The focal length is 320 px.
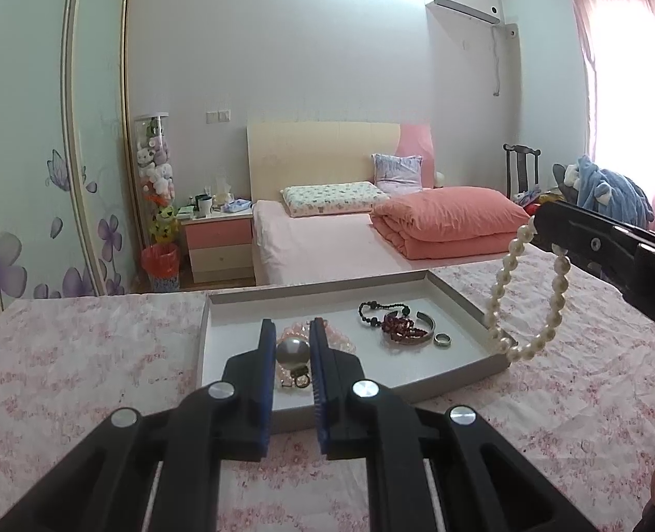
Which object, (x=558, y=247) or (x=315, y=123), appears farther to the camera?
(x=315, y=123)

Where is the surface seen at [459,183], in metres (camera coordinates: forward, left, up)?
(2.719, -1.243, 0.745)

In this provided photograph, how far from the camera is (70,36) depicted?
0.823 meters

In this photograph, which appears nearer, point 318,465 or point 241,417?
point 241,417

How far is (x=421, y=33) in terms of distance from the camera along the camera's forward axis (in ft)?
6.899

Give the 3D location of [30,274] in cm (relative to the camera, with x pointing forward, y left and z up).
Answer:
(79.5, 108.9, -5.0)

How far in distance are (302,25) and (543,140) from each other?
2.355 m

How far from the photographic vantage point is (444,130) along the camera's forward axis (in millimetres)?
2491

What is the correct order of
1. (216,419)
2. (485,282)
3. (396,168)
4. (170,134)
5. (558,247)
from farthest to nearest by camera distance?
(396,168) > (170,134) > (485,282) > (558,247) > (216,419)

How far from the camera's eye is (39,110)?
777 millimetres

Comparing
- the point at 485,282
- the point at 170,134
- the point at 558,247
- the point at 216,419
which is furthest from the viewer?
the point at 170,134

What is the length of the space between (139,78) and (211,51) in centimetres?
56.9

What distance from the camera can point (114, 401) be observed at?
24.9 centimetres

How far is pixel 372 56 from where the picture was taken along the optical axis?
209.7 cm

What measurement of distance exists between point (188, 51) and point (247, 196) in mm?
1206

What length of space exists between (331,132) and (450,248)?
1340 millimetres

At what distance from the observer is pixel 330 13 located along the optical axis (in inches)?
73.79

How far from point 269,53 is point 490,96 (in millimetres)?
2106

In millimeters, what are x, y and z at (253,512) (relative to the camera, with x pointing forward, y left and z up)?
(173, 47, -178)

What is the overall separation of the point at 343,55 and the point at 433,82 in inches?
32.86

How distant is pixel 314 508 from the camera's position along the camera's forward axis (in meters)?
0.181

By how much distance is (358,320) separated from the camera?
409 millimetres

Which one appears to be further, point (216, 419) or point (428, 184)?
point (428, 184)
